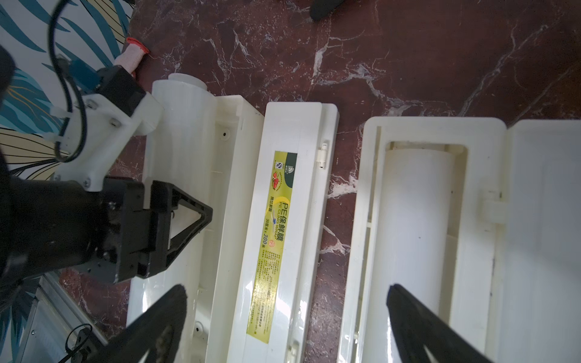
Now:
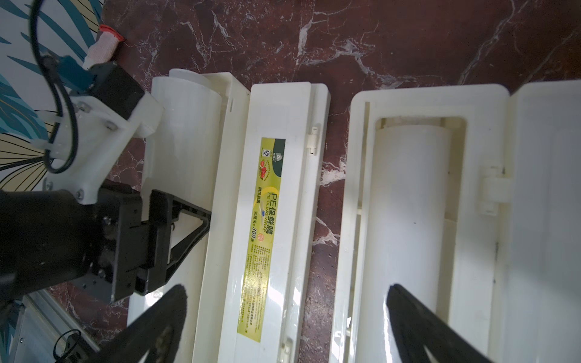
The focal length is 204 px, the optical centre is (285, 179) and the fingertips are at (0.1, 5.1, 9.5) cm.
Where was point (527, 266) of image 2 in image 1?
[521, 280]
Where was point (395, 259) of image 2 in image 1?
[401, 269]
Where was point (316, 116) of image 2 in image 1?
[325, 133]
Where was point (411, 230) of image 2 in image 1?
[416, 243]
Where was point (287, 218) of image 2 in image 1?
[296, 226]
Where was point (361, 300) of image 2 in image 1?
[369, 308]
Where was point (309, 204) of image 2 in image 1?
[318, 214]
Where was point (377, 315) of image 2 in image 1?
[382, 321]
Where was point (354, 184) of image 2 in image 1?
[365, 198]
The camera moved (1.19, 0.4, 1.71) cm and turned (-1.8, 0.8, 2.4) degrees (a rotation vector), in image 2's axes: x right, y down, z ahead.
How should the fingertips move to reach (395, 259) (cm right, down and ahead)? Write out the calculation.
In image 1: (401, 269)
Lens distortion: small
Corrected for the turn = (401, 269) rotated by (1.8, -0.8, -2.4) degrees = (399, 256)
Shift in x = 399 − 395 = 4 px, too small to triangulate
Depth by eye ≈ 14.6 cm
Right of the camera ≈ 7.9 cm
Down from the camera ≈ 5.4 cm
From the fingertips = (right, down, depth) − fingertips = (7.9, 5.4, 14.6) − (0.1, 5.1, 9.5) = (7.8, 0.3, 5.1) cm
Between the fingers? no
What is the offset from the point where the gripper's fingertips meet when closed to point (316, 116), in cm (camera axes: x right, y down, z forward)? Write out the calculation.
In image 1: (325, 133)
Lens distortion: small
Corrected for the turn = (325, 133) rotated by (1.8, -0.8, -2.4) degrees = (320, 125)
Shift in y = 125 − 116 = 9 px, too small to triangulate
Depth by eye ≈ 22.1 cm
Right of the camera ≈ 3.3 cm
Down from the camera ≈ -6.3 cm
From the fingertips = (right, down, depth) − fingertips = (3.3, -6.3, 22.1) − (0.1, 5.1, 9.5) = (3.2, -11.4, 12.6) cm
Between the fingers? no
